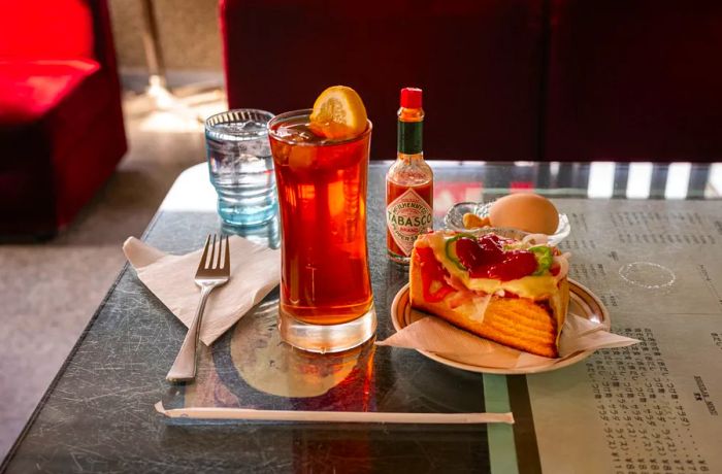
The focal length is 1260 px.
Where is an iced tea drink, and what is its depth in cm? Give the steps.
Position in the image: (322, 236)
Edges: (309, 110), (332, 349)
Size in the image = √((332 − 309)² + (349 − 110)²) = 240 px
True size ≈ 15.8 cm
Distance = focal length × true size ÷ size in the image = 1260 × 15.8 ÷ 240 = 83.0 cm
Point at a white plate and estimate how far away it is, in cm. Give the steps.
Position in the image: (577, 306)
Edges: (397, 329), (610, 325)
Size in the image = √((610 − 397)² + (329 − 325)²) = 213 px
True size ≈ 14.6 cm
Distance = focal length × true size ÷ size in the image = 1260 × 14.6 ÷ 213 = 86.4 cm
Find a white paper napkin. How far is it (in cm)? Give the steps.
Position in the image: (496, 351)
Edges: (376, 343), (638, 341)
Size in the image = √((638 − 376)² + (343 − 341)²) = 262 px
True size ≈ 17.1 cm
Distance = focal length × true size ÷ size in the image = 1260 × 17.1 ÷ 262 = 82.2 cm
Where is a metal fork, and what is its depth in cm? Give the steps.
Position in the image: (206, 284)
Edges: (178, 381), (222, 237)
Size in the image = √((222 − 178)² + (381 − 237)²) = 151 px
True size ≈ 11.0 cm
Distance = focal length × true size ÷ size in the image = 1260 × 11.0 ÷ 151 = 91.8 cm
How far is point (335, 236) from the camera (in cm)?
82.8
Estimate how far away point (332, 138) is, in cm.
80.4
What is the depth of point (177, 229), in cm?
104.2
